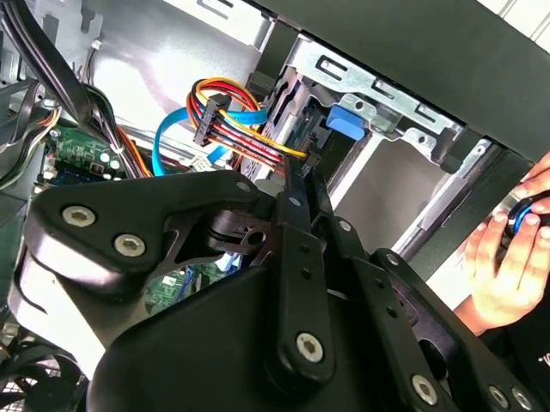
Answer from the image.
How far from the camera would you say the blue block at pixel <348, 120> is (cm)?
14.5 cm
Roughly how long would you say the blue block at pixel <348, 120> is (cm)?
1.8 cm
